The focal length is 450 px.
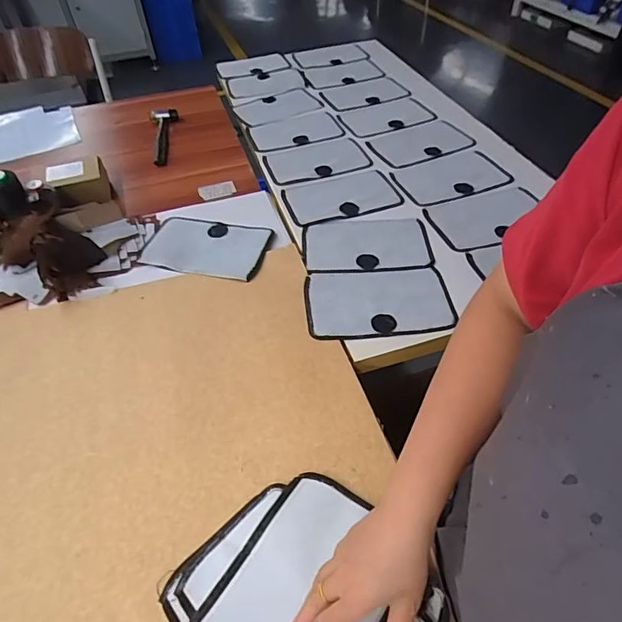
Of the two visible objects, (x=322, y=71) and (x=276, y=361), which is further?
(x=322, y=71)

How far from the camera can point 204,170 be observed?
966 mm

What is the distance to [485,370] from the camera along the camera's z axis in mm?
359

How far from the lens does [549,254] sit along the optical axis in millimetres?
271

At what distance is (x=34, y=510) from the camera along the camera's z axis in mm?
512

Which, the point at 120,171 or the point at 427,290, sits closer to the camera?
the point at 427,290

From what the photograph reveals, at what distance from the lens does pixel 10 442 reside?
1.860 feet

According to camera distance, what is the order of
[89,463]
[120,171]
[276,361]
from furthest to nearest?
1. [120,171]
2. [276,361]
3. [89,463]

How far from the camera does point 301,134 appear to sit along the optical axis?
1.042 metres

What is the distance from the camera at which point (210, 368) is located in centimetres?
63.5

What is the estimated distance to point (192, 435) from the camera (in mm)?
570

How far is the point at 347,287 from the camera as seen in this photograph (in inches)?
28.44

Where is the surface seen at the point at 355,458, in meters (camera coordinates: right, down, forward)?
(0.053, 0.175, 0.534)

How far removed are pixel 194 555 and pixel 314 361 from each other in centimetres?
27.4

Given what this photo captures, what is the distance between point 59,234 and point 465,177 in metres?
0.756

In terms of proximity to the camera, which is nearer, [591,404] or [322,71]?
[591,404]

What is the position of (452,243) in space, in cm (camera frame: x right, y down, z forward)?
(24.2, -11.6, 76.7)

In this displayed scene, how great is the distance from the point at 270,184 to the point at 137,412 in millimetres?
533

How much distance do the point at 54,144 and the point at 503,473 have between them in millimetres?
1200

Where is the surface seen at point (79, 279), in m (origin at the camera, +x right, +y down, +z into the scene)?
(-0.378, -0.052, 0.734)

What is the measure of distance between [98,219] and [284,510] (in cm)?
59.6

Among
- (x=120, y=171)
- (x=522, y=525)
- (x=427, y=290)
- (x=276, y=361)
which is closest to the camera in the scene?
(x=522, y=525)

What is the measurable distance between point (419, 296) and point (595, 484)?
52.2 centimetres
